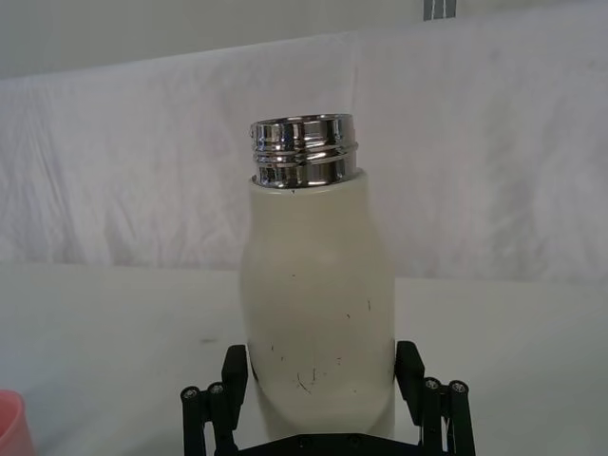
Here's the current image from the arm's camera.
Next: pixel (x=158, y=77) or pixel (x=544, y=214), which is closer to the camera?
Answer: pixel (x=544, y=214)
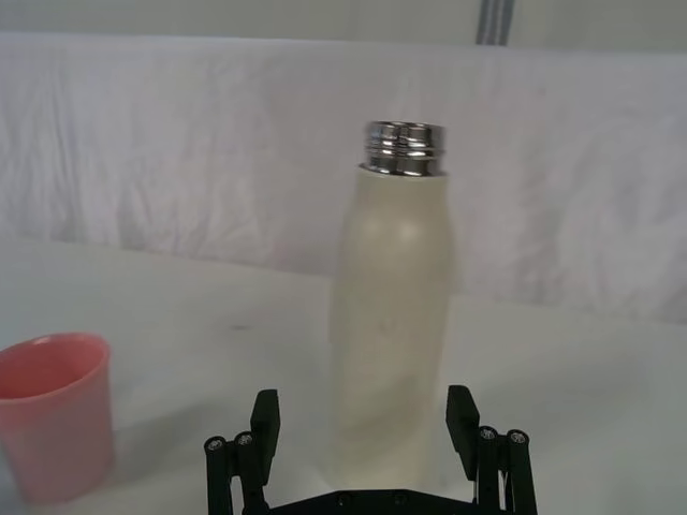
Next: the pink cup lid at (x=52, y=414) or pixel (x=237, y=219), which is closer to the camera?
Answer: the pink cup lid at (x=52, y=414)
